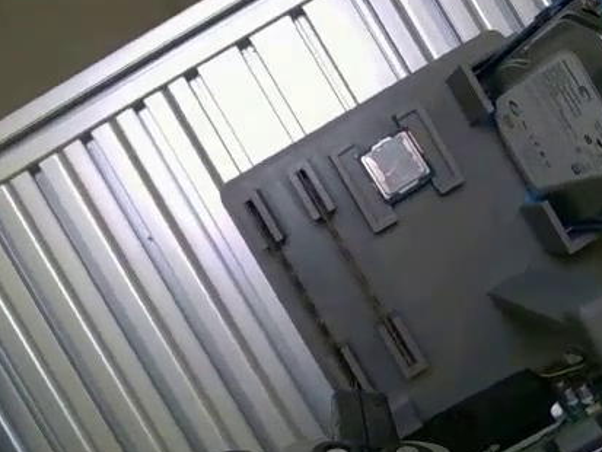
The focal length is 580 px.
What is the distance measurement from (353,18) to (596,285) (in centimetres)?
22.4

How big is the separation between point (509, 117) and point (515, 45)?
0.167ft

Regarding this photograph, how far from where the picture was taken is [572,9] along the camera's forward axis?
0.230 metres

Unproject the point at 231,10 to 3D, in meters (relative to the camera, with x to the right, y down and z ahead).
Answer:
(-0.045, -0.139, 0.374)

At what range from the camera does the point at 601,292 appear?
0.229m

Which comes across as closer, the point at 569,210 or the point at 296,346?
the point at 569,210

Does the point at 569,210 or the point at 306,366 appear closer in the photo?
the point at 569,210

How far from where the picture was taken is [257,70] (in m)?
0.374

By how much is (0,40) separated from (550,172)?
113.6 centimetres

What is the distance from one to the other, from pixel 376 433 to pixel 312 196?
0.223 metres

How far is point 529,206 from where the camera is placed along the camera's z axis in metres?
0.344

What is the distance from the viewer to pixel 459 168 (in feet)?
1.185

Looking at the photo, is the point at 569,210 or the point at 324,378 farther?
the point at 324,378

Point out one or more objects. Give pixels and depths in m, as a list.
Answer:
- grey holder tray (462, 257): 0.361 m
- ram (352, 273): 0.362 m

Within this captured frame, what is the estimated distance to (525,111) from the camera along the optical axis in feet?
1.006

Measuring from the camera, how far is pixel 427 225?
36.2 cm

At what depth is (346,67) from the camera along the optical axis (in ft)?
1.213

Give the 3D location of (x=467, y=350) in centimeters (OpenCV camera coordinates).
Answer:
(10.5, 7.9, 36.0)
